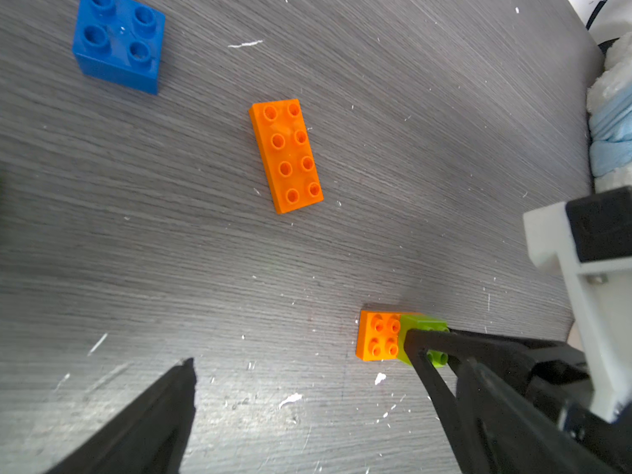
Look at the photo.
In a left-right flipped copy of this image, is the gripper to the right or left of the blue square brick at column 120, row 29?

Left

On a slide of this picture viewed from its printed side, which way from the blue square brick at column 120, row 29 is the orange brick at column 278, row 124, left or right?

Right

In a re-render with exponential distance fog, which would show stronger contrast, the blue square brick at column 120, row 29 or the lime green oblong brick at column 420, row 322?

The blue square brick

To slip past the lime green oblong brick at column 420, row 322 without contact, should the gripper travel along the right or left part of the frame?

Left

